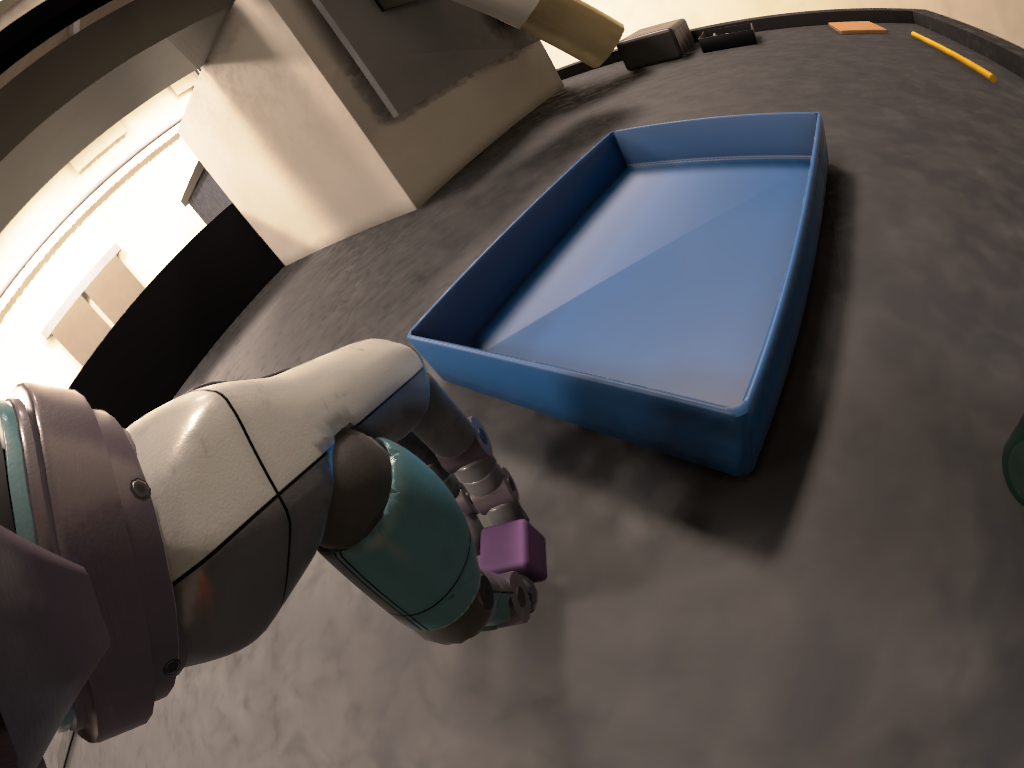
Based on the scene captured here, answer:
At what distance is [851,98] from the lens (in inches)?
15.91

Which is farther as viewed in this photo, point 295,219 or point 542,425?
point 295,219

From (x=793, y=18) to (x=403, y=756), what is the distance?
1942 millimetres

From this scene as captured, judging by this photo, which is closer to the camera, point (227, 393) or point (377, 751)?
point (227, 393)

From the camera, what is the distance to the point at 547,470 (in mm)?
270

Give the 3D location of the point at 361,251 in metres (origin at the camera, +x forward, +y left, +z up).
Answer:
(0.904, 0.345, 0.304)

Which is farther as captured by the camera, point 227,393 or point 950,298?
point 950,298

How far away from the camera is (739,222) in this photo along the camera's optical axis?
0.332 metres

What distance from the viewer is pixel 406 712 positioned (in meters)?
0.193

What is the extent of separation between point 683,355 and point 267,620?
0.885 ft

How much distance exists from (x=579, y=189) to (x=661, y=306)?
0.234 metres

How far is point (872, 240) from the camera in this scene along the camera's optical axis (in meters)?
0.246

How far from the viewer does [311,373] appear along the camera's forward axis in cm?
9.8

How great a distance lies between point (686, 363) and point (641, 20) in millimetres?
4566

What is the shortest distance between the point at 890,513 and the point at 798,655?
0.082 meters

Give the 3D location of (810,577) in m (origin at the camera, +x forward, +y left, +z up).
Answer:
(0.150, -0.139, -0.090)

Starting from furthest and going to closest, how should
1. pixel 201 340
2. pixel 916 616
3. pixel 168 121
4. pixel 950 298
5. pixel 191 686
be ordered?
pixel 168 121, pixel 201 340, pixel 191 686, pixel 950 298, pixel 916 616

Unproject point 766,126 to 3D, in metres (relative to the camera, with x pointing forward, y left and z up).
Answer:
(0.353, -0.282, 0.285)

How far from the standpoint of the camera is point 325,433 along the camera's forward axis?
0.287 ft

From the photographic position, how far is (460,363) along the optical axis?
320 mm

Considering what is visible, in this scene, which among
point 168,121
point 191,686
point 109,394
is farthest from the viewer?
point 168,121

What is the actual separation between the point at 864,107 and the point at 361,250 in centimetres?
101.9

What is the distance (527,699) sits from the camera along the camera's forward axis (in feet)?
0.575
